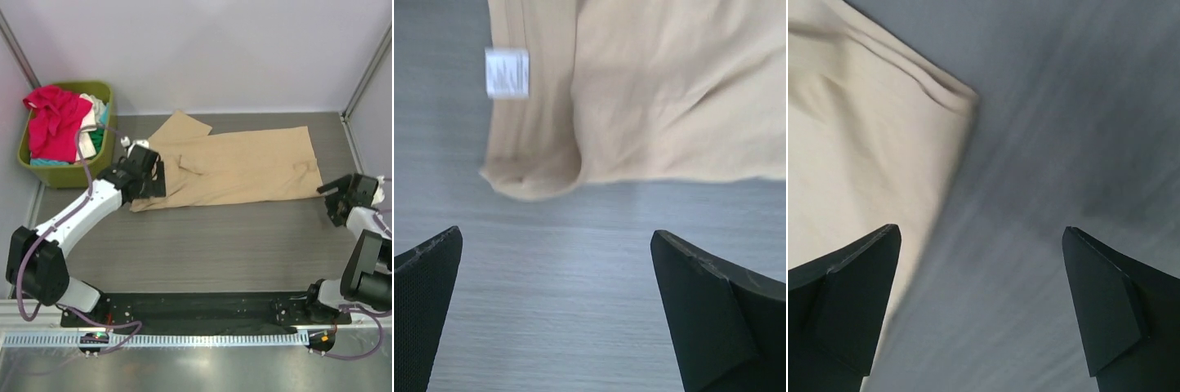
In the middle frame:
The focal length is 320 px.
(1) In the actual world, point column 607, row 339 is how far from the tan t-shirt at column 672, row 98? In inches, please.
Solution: Approximately 8.6 inches.
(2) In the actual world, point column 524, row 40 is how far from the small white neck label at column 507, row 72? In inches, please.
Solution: Approximately 1.1 inches.
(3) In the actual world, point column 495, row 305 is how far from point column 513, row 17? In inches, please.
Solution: Approximately 9.4 inches.
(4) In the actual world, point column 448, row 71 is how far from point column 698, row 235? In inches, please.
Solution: Approximately 9.6 inches.
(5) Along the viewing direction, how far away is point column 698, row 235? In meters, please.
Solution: Estimated at 0.281 meters.
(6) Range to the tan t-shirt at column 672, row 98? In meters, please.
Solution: Depth: 0.256 meters.
